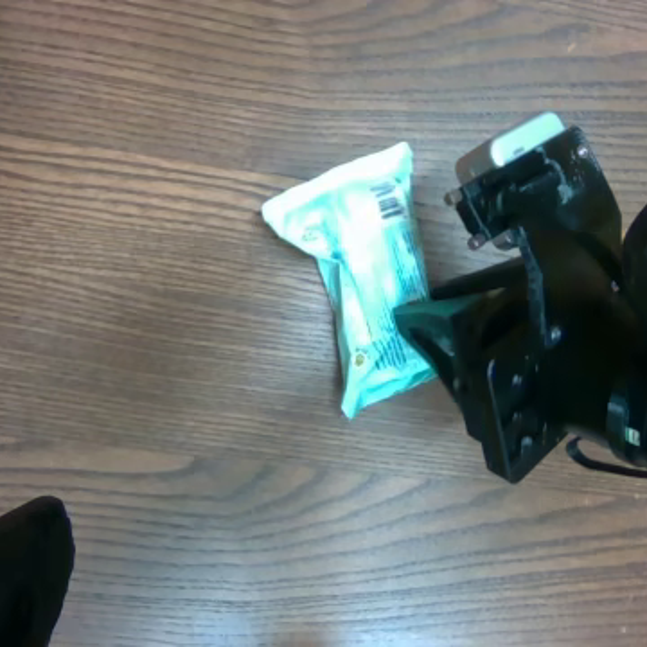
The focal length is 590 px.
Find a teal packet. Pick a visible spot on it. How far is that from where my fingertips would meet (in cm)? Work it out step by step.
Where the fingertips would meet: pixel (363, 531), depth ≈ 9.5 cm
Teal packet: pixel (340, 216), depth ≈ 30.7 cm
Ahead = object depth − fingertip depth = 30.7 − 9.5 = 21.2 cm
Right of the fingertips ≈ -1.4 cm
Down from the fingertips ≈ -9.1 cm
Straight-line distance = √(ahead² + right² + down²) = √(21.2² + (-1.4)² + (-9.1)²) = 23.1 cm
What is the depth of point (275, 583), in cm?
33.3
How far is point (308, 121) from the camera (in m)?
0.33
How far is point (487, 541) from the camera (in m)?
0.35
